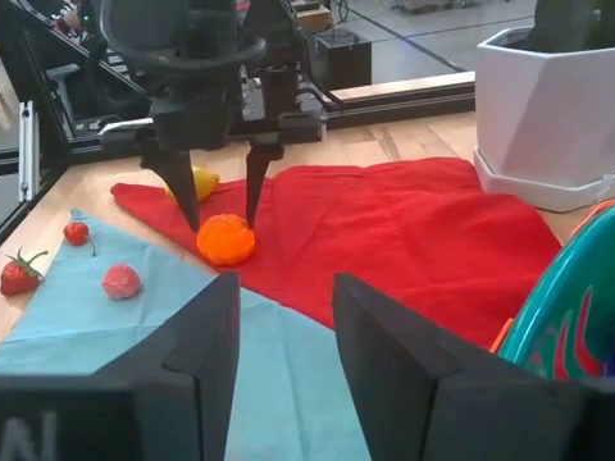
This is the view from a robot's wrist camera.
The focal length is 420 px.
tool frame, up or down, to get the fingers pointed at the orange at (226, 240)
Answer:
down
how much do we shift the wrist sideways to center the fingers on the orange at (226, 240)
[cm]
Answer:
left by 3.2
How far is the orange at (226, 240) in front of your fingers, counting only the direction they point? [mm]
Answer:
249
